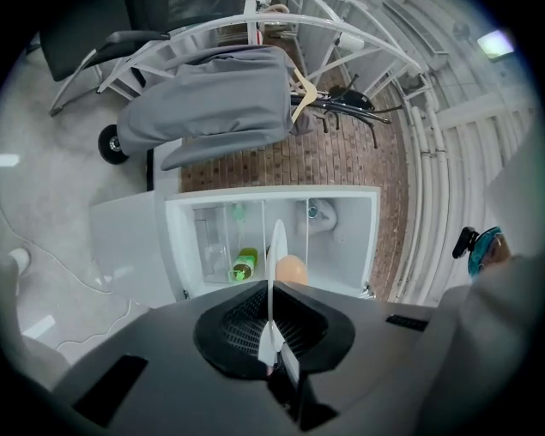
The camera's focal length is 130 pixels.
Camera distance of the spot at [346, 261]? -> About 58.9cm.
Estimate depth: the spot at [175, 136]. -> About 44.2cm.
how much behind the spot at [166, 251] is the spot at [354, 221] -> About 13.4cm.
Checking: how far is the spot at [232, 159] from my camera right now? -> About 88.8cm.
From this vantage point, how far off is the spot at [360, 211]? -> About 48.3cm.
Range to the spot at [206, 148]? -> About 46.9cm.
